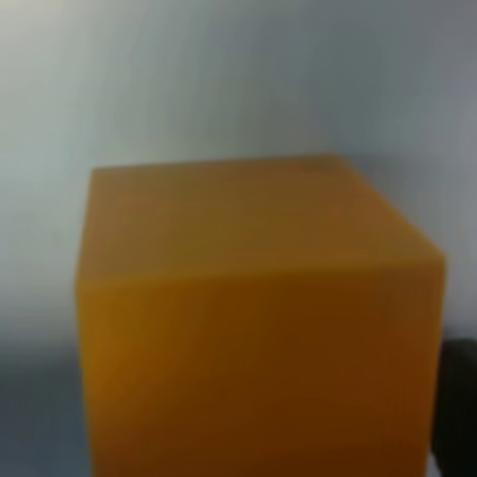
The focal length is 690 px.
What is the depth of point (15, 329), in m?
0.134
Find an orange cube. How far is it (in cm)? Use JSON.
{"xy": [257, 319], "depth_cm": 8.7}
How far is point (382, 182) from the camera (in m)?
0.131
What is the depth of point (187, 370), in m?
0.089
